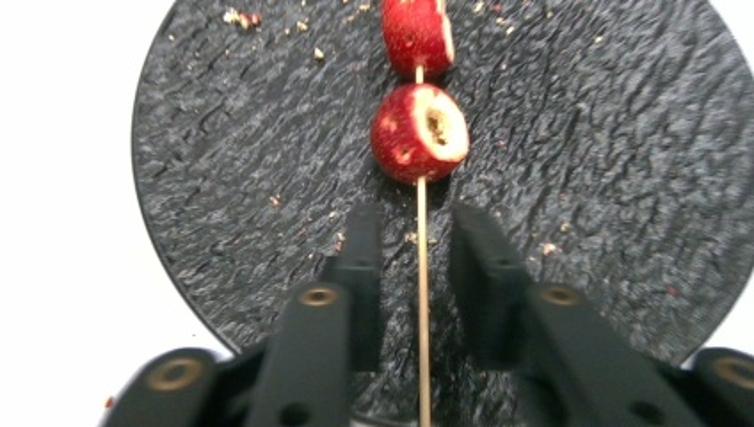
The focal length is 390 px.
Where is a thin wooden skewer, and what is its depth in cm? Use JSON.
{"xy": [425, 392], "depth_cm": 10.2}
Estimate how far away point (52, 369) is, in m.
0.123
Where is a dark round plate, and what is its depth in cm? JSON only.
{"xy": [600, 88], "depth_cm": 14.3}
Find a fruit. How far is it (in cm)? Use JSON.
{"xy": [420, 134], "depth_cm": 9.2}
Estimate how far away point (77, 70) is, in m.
0.158
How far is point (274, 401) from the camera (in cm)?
4.7
